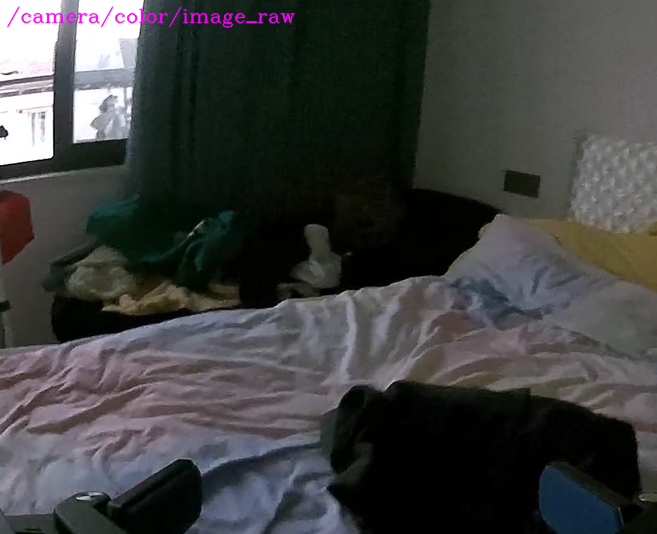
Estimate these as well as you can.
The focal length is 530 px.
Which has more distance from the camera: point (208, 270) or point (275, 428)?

It would be point (208, 270).

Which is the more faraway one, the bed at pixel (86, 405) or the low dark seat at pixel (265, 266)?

The low dark seat, by depth.

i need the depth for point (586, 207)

That's 1.69 m.

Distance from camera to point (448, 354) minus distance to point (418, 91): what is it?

Estimated -1.32 m.

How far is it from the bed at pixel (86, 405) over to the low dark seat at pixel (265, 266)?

Around 1.00 m, point to point.

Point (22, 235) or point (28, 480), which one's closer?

Point (28, 480) is nearer the lens.

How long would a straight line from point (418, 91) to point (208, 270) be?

Around 1.30 m.

